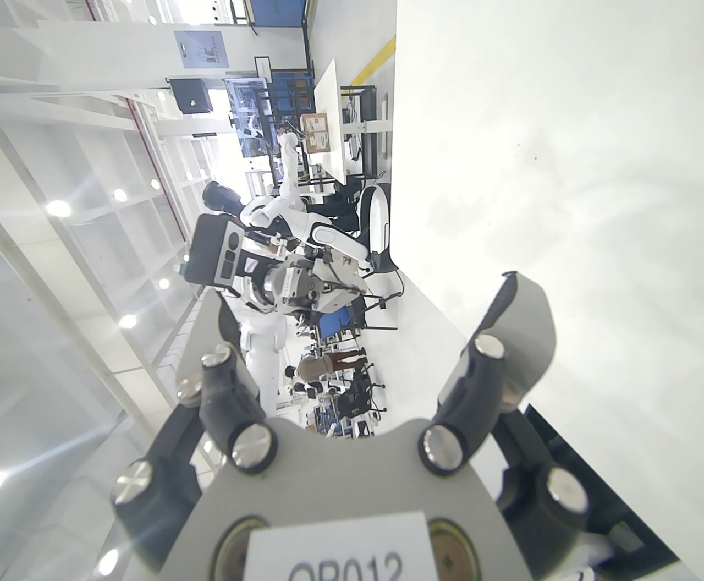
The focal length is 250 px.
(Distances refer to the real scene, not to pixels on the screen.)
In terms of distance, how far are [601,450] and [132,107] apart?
594.6 centimetres

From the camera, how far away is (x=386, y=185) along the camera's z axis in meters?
1.626

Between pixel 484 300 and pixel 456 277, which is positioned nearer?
pixel 484 300

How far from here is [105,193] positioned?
345.2 centimetres

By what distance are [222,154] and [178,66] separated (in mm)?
1540

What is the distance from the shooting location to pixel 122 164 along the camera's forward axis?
378.7 cm

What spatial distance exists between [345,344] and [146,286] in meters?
3.342

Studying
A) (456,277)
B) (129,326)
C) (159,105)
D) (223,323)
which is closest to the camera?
(223,323)

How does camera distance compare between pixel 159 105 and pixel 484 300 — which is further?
pixel 159 105

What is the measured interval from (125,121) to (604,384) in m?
5.891

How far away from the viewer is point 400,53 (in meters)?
0.432

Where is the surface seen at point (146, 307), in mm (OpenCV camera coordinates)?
(-3470, 551, 3832)

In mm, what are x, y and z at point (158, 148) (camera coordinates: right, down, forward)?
(-3542, -2102, 4139)

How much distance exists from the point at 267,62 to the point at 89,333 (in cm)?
437.2

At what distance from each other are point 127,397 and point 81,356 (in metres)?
0.758

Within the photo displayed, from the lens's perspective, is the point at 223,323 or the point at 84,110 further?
the point at 84,110

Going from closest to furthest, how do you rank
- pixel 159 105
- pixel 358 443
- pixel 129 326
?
pixel 358 443 < pixel 129 326 < pixel 159 105

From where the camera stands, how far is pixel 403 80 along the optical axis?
17.26 inches

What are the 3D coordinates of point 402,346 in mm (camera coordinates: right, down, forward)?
(388, 852, 2811)

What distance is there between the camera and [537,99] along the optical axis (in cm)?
22.9

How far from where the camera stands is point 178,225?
4.642m

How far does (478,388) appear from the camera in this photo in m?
0.071

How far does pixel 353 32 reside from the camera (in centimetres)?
240.6
